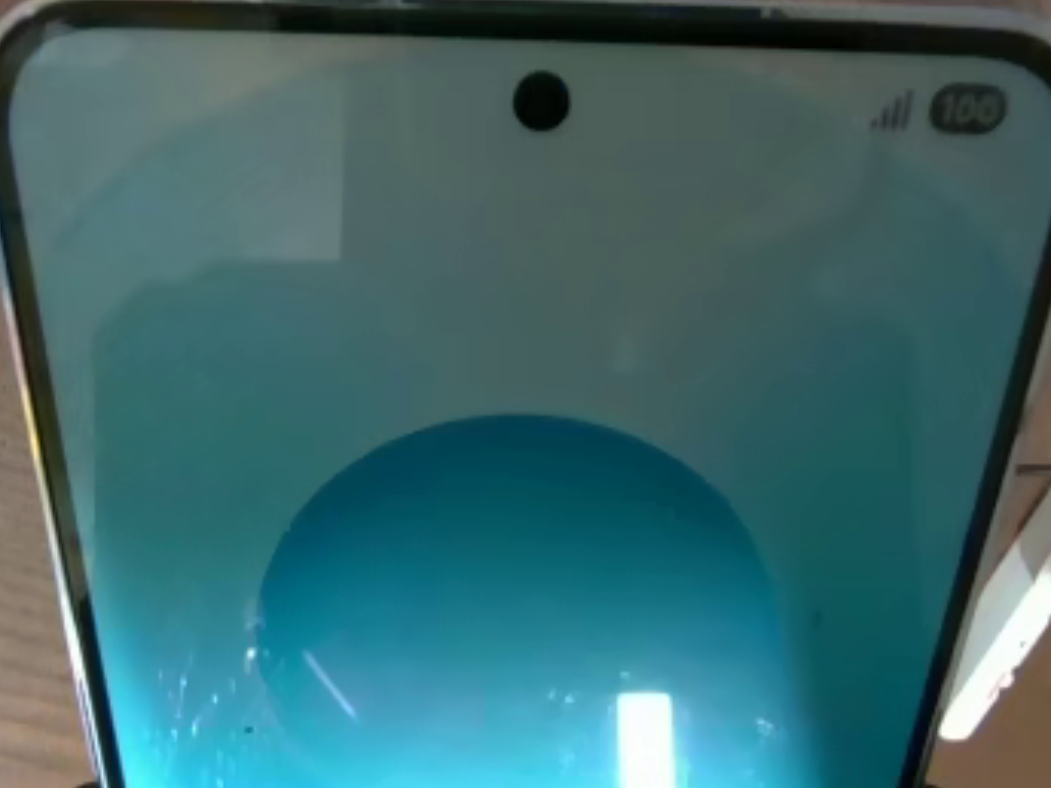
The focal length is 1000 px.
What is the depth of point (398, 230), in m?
0.066
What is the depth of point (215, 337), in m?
0.069
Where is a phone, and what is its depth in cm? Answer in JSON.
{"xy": [530, 294], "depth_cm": 6.8}
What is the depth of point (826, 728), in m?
0.082
